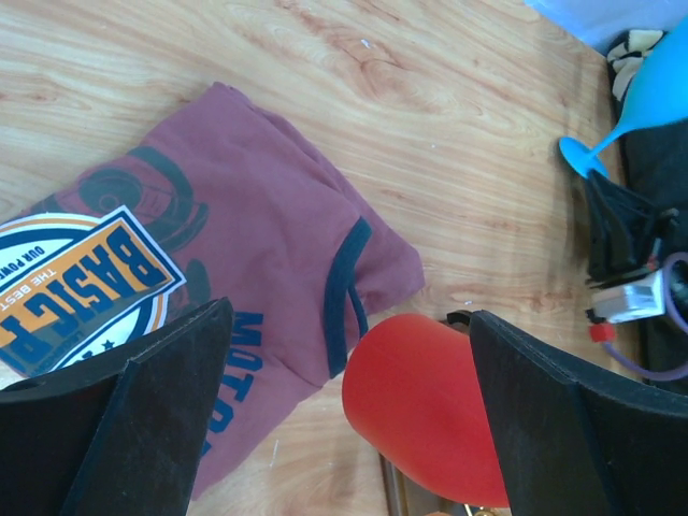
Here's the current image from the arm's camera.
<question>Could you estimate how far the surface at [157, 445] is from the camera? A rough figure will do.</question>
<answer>95 millimetres.</answer>
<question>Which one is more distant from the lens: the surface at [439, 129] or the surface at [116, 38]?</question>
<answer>The surface at [439, 129].</answer>
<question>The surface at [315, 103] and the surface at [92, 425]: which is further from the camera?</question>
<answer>The surface at [315, 103].</answer>
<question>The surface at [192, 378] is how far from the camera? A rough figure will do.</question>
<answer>115 millimetres.</answer>
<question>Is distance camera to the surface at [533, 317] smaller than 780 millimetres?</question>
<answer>Yep.</answer>
